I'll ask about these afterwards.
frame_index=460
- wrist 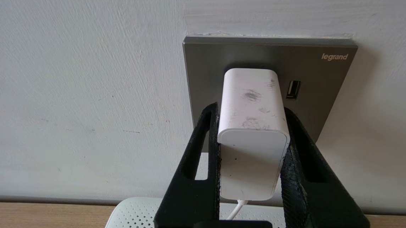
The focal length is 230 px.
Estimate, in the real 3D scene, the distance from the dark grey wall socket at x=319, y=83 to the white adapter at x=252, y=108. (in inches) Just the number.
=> 1.9
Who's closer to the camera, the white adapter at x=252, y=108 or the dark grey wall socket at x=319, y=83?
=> white adapter
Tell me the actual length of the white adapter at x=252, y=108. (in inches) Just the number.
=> 2.8
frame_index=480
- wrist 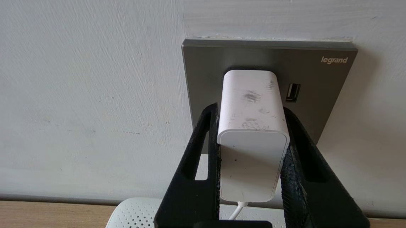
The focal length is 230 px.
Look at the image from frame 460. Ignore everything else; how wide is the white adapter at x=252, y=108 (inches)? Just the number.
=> 1.2
